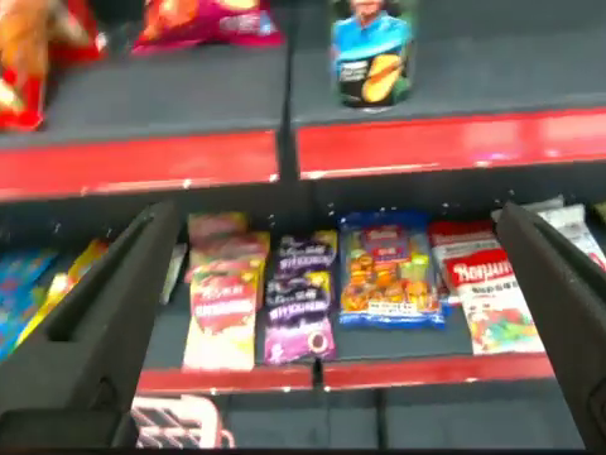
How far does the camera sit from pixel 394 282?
66.3cm

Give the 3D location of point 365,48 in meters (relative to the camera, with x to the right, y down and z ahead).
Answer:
(0.045, -0.128, 0.294)

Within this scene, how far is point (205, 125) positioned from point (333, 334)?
41.8 cm

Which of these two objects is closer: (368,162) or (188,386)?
(368,162)

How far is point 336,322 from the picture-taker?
0.65m

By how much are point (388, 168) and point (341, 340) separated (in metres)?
0.38

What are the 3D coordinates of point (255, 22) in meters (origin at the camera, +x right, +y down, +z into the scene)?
(-0.050, -0.218, 0.439)

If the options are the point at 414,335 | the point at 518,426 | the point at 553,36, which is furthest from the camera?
the point at 518,426

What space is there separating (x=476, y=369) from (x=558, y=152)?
1.329 feet

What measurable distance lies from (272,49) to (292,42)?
27 millimetres

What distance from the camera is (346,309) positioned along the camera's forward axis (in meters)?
0.64

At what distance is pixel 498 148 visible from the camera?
31.9cm

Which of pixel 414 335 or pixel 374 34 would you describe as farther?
pixel 414 335

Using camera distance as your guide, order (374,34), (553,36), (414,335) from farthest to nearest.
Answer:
1. (414,335)
2. (553,36)
3. (374,34)

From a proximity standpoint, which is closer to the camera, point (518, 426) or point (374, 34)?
point (374, 34)

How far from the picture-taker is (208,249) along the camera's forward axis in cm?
76.8

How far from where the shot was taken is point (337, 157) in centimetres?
32.7

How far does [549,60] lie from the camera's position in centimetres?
35.9

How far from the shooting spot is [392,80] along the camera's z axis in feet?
1.02

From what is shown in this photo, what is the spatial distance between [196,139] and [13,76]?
0.19m

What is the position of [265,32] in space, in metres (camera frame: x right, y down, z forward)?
(-0.040, -0.210, 0.444)

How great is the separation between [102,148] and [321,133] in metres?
0.18

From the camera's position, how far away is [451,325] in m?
0.64
